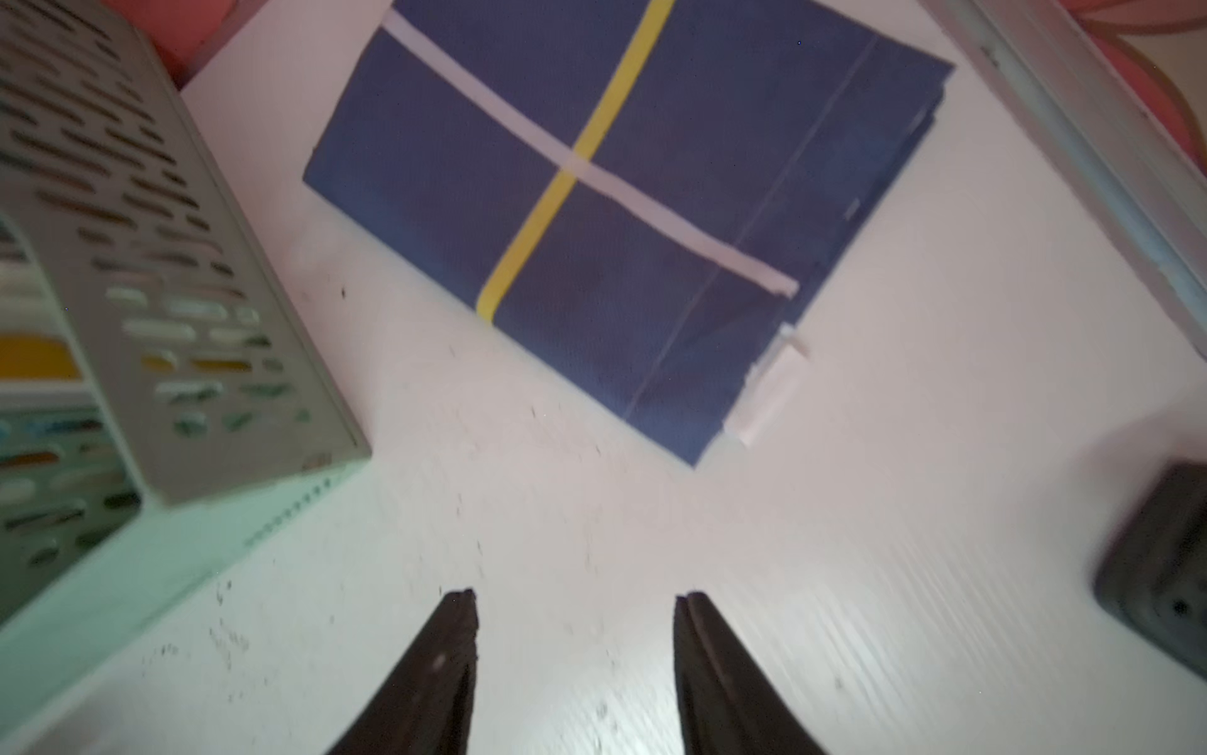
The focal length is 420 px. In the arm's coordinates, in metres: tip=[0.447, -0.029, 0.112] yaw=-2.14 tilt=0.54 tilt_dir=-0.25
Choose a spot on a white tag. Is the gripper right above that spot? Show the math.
White tag: at (771, 391)
Where the gripper would land: (630, 511)
Gap right in the picture ≈ 0.060 m
Gap up in the picture ≈ 0.050 m
Picture right, in the arm's axes = (cos(yaw), sin(yaw)) = (cos(-2.14), sin(-2.14)) = (-0.539, -0.842)
Picture up, in the arm's axes = (-sin(yaw), cos(yaw)) = (0.842, -0.539)
Move = gap right × picture right + gap up × picture up = 0.060 × (-0.539, -0.842) + 0.050 × (0.842, -0.539) = (0.010, -0.077) m
Goal = tip + move = (0.447, -0.029) + (0.010, -0.077) = (0.457, -0.106) m
Length of the move = √(0.010² + (-0.077)²) = 0.078 m
Lined up (within 0.02 m)? 0.078 ≥ 0.02, so no
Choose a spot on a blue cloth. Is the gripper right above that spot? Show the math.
Blue cloth: at (627, 196)
Where the gripper would land: (630, 511)
Gap right in the picture ≈ 0.000 m
Gap up in the picture ≈ 0.127 m
Picture right, in the arm's axes = (cos(yaw), sin(yaw)) = (cos(-2.14), sin(-2.14)) = (-0.539, -0.842)
Picture up, in the arm's axes = (-sin(yaw), cos(yaw)) = (0.842, -0.539)
Move = gap right × picture right + gap up × picture up = 0.000 × (-0.539, -0.842) + 0.127 × (0.842, -0.539) = (0.107, -0.068) m
Goal = tip + move = (0.447, -0.029) + (0.107, -0.068) = (0.554, -0.097) m
Length of the move = √(0.107² + (-0.068)²) = 0.127 m
Lined up (within 0.02 m)? 0.127 ≥ 0.02, so no
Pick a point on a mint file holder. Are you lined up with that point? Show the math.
Mint file holder: at (165, 391)
Where the gripper would land: (630, 511)
Gap right in the picture ≈ -0.143 m
Gap up in the picture ≈ 0.047 m
Picture right, in the arm's axes = (cos(yaw), sin(yaw)) = (cos(-2.14), sin(-2.14)) = (-0.539, -0.842)
Picture up, in the arm's axes = (-sin(yaw), cos(yaw)) = (0.842, -0.539)
Move = gap right × picture right + gap up × picture up = -0.143 × (-0.539, -0.842) + 0.047 × (0.842, -0.539) = (0.117, 0.095) m
Goal = tip + move = (0.447, -0.029) + (0.117, 0.095) = (0.564, 0.066) m
Length of the move = √(0.117² + 0.095²) = 0.151 m
Lined up (within 0.02 m)? 0.151 ≥ 0.02, so no
